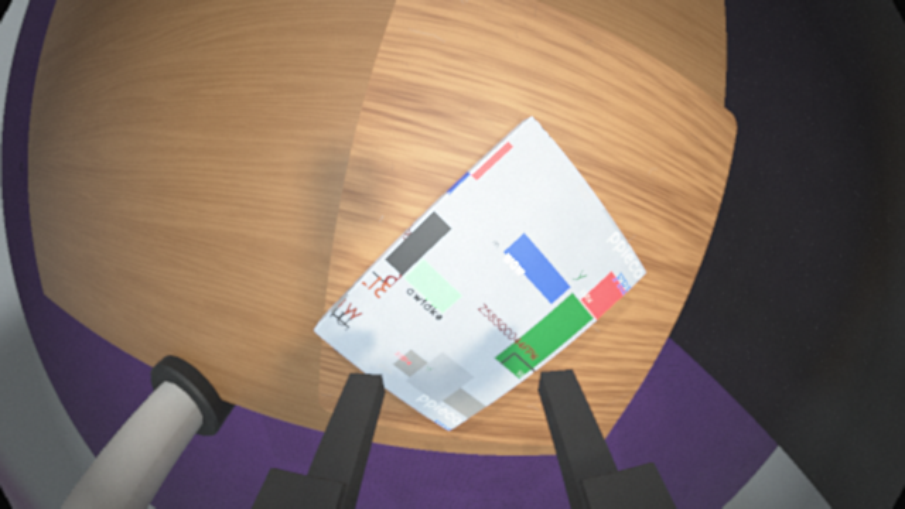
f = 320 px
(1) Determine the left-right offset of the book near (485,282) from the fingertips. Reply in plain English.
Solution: I'd say 1.4 cm right.
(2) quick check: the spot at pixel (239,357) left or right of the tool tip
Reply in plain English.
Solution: Left.
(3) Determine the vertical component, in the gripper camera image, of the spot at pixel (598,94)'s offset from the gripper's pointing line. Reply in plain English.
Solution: 12.9 cm up in the wrist view.
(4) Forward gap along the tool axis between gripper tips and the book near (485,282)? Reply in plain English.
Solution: About 5.9 cm along the axis.
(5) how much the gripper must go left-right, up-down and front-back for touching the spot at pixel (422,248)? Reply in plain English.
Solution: Move 2.0 cm left, 3.9 cm up and 5.7 cm forward.
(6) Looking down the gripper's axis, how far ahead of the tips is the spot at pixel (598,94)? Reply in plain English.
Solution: 8.3 cm ahead.
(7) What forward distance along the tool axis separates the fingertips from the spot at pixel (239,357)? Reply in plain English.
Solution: 6.5 cm.
